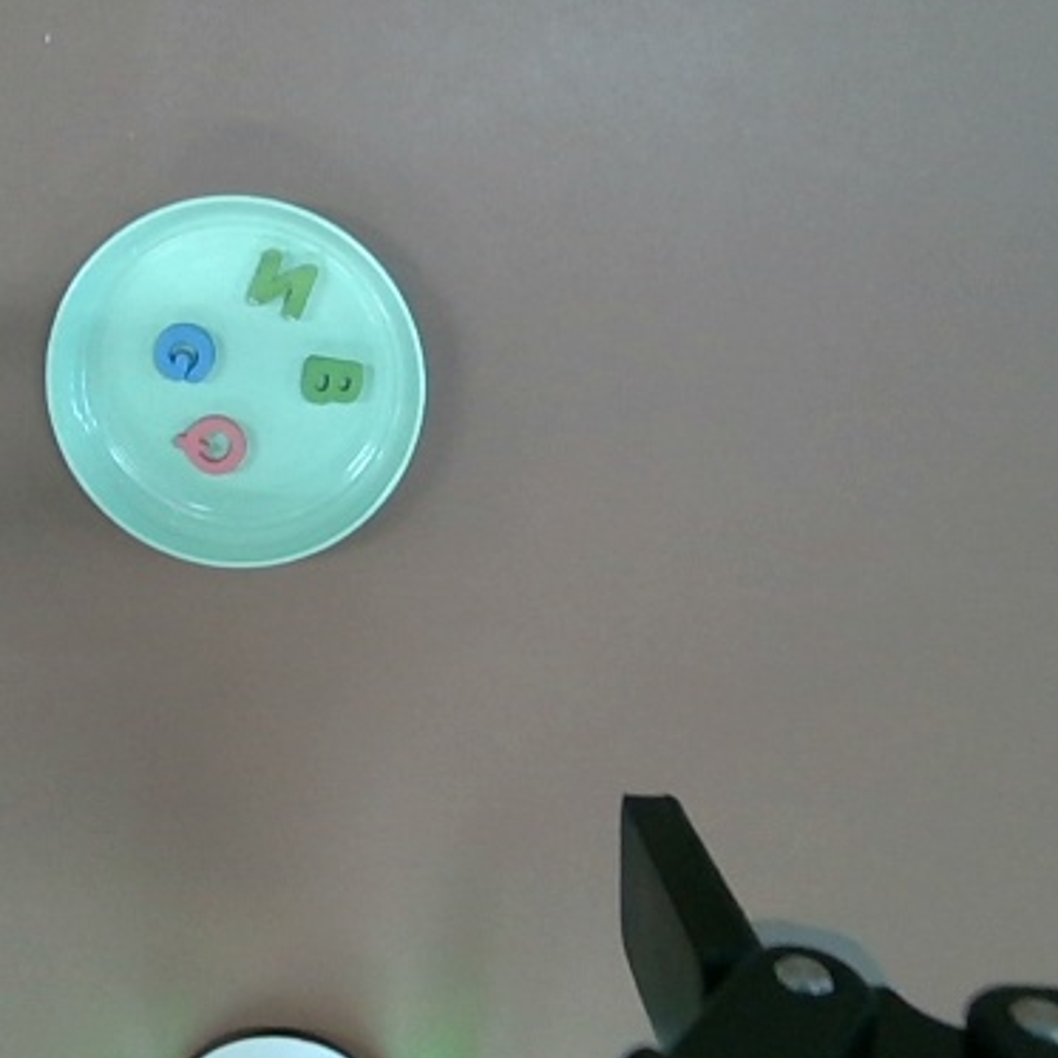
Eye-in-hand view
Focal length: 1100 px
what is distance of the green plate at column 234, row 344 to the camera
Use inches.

Approximately 23.3 inches.

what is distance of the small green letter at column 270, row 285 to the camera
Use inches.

Approximately 22.9 inches.

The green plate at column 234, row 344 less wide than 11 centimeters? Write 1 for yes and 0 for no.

0

